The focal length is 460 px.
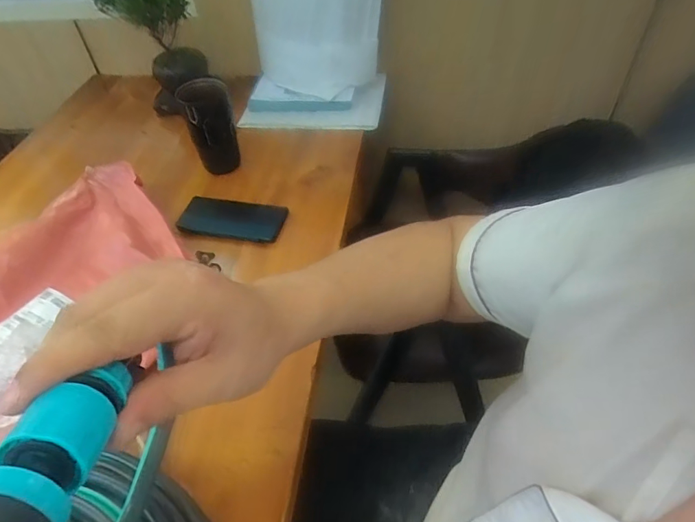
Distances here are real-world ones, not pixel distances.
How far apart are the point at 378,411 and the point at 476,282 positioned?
0.62m

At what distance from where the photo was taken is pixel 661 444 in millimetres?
210

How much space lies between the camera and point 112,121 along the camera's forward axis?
1052mm

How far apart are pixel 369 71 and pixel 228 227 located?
23.59 inches

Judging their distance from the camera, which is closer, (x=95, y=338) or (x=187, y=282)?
(x=95, y=338)

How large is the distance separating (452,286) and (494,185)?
766 millimetres

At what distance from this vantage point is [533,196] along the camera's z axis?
113.6cm

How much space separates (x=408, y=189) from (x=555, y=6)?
0.56 m

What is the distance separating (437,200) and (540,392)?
0.88m

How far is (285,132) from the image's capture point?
89.9 centimetres

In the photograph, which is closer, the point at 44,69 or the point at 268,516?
the point at 268,516

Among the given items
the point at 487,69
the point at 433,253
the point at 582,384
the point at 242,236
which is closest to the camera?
the point at 582,384

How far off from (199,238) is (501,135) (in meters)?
1.21

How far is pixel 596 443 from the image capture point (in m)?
0.25

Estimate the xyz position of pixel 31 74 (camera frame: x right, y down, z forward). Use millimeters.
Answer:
(-803, -473, 1178)

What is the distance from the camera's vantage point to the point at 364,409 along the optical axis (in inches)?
37.28

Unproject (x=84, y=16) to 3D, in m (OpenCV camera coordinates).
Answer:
(-0.580, -0.539, 1.022)

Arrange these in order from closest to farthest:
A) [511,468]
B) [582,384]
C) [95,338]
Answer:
[95,338] → [582,384] → [511,468]

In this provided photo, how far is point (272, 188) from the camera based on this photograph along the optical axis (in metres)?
0.83

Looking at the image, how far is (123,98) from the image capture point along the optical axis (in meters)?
1.03

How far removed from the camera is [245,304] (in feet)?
0.85

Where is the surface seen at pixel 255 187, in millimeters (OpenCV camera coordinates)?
(-167, -134, 840)

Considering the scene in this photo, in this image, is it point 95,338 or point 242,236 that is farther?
point 242,236
